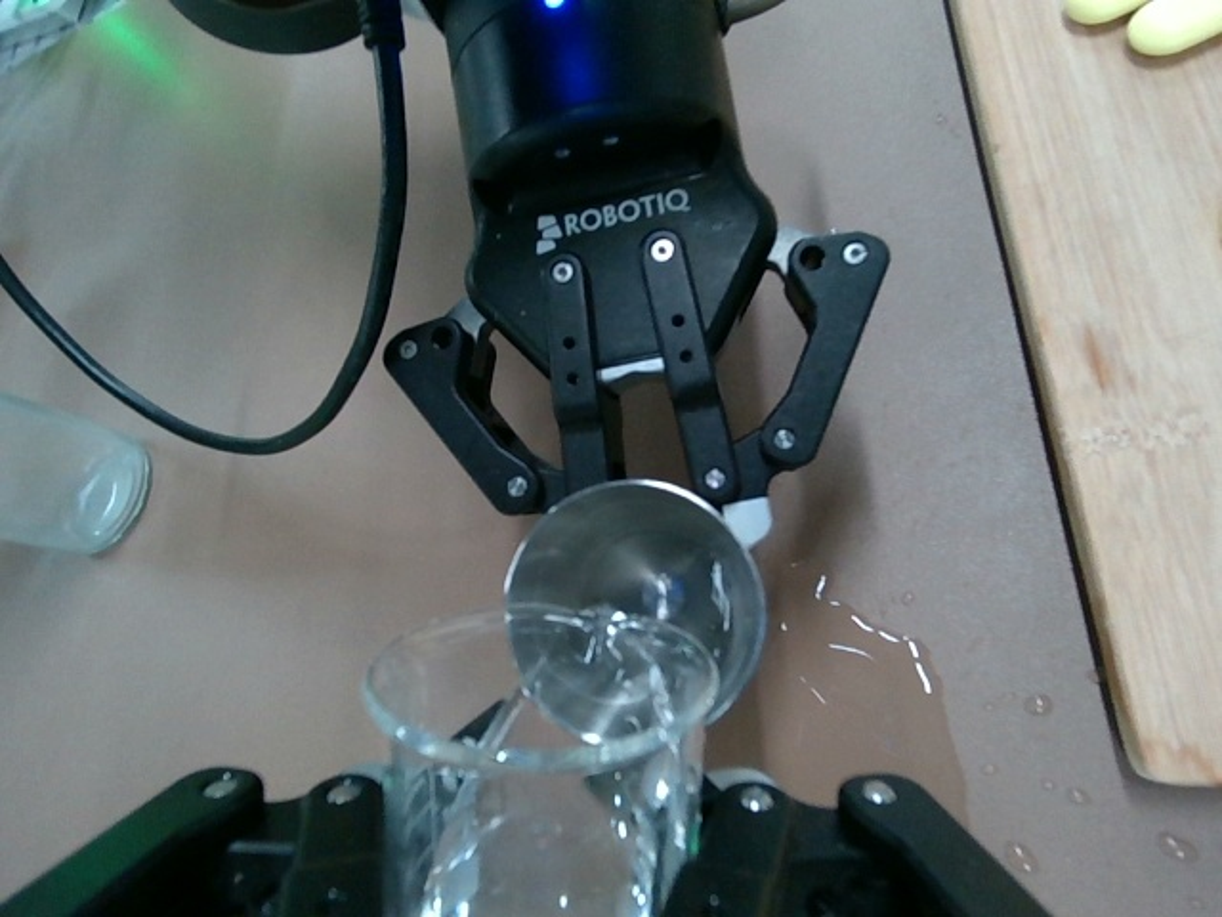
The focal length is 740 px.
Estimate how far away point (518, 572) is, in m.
0.157
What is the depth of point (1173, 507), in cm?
20.4
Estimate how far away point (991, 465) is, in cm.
24.2
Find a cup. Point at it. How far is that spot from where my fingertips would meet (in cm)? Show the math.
Where the fingertips would meet: at (567, 731), depth ≈ 16.4 cm
Cup: at (73, 478), depth ≈ 38.6 cm
Ahead = object depth - fingertip depth = 38.6 - 16.4 = 22.2 cm
Right of the fingertips ≈ -27.5 cm
Down from the fingertips ≈ -5.1 cm
Total distance = √(ahead² + right² + down²) = √(22.2² + (-27.5)² + (-5.1)²) = 35.7 cm
